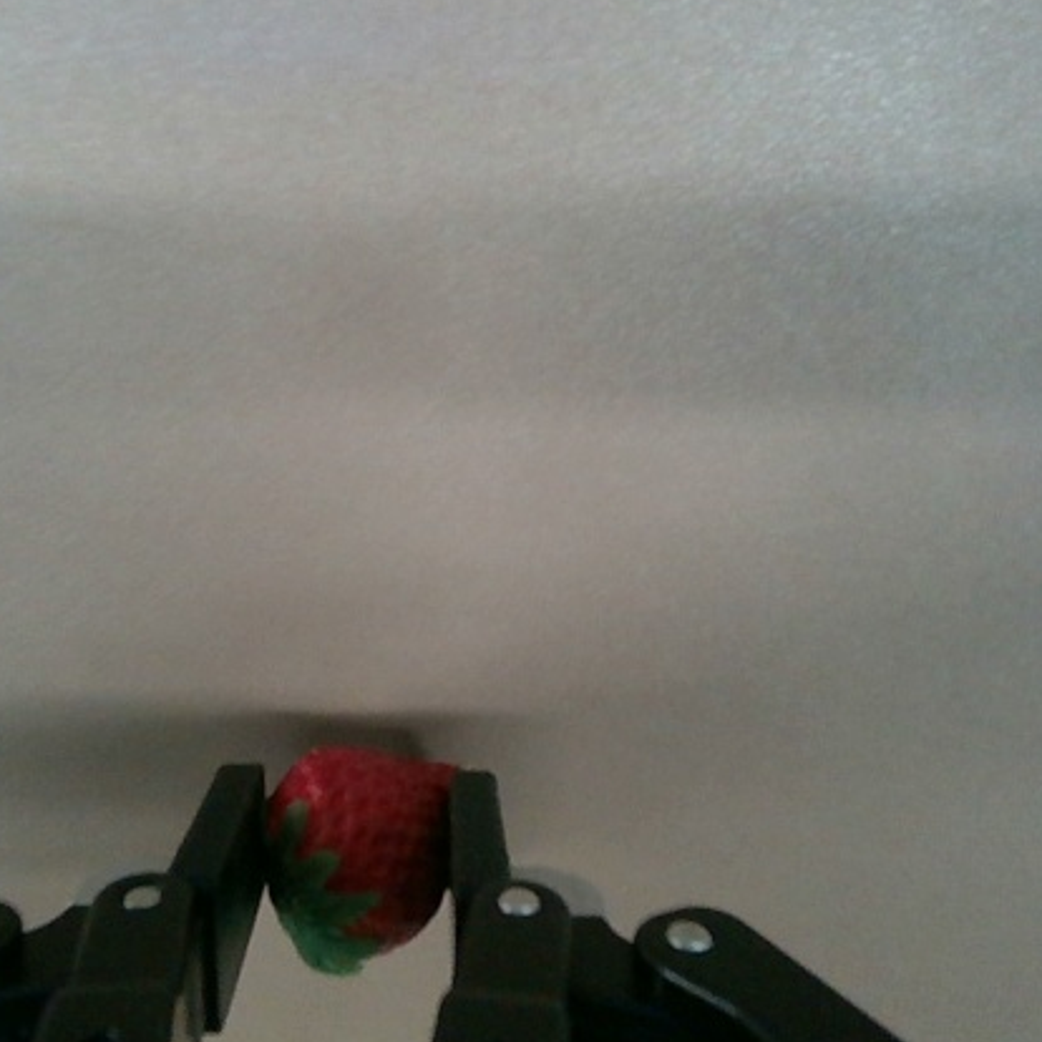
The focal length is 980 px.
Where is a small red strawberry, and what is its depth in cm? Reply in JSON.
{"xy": [356, 859], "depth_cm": 13.9}
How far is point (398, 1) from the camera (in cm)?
13.5
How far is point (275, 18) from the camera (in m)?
0.136
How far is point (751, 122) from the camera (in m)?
0.140
